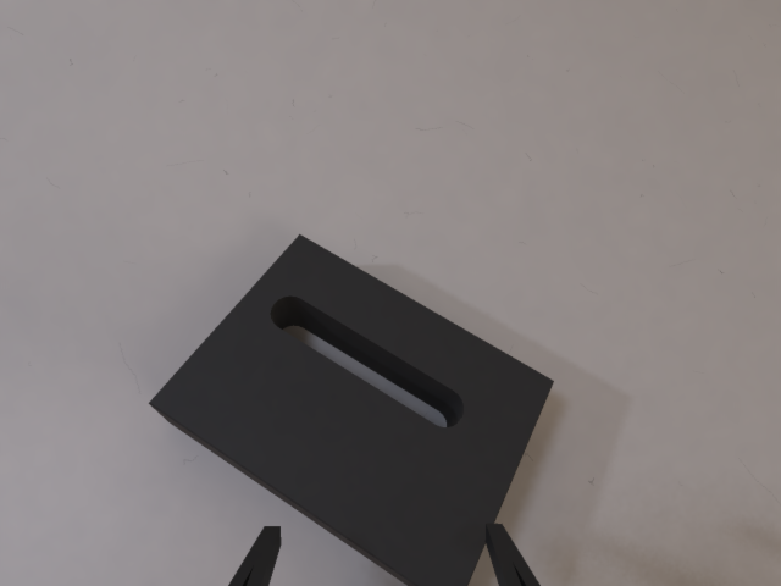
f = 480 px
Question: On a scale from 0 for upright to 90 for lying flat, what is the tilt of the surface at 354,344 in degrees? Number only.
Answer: 0

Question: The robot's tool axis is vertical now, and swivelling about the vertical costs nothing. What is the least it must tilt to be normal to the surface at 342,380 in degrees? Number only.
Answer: 0

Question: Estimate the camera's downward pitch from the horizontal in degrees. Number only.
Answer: 60

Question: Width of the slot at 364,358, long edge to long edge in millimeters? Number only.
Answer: 13

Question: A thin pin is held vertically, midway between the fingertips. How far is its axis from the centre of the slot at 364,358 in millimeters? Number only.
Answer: 54

